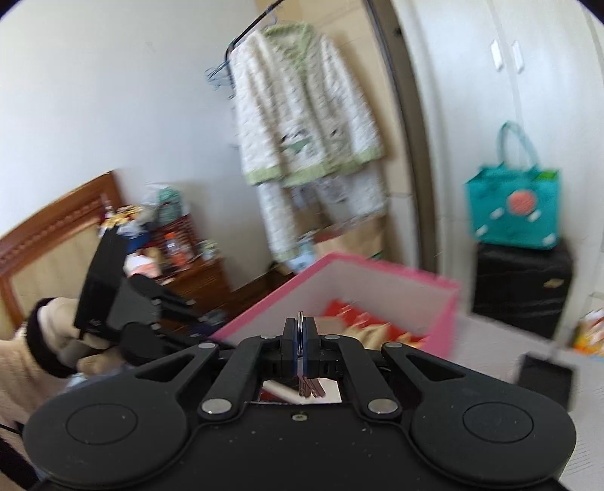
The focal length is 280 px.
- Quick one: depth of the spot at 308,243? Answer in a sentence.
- Measured from the camera, the spot at 308,243 is 51.1 in away.
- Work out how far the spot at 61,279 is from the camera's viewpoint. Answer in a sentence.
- From the viewpoint of this photo, the spot at 61,279 is 39.3 in away.
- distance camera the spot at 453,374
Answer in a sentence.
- Seen from the camera, the spot at 453,374 lies at a depth of 2.7 in.
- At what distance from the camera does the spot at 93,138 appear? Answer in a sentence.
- The distance from the camera to the spot at 93,138 is 39.6 in.
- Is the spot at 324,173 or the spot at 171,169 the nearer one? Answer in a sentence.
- Checking the spot at 324,173 against the spot at 171,169, the one with less depth is the spot at 324,173.
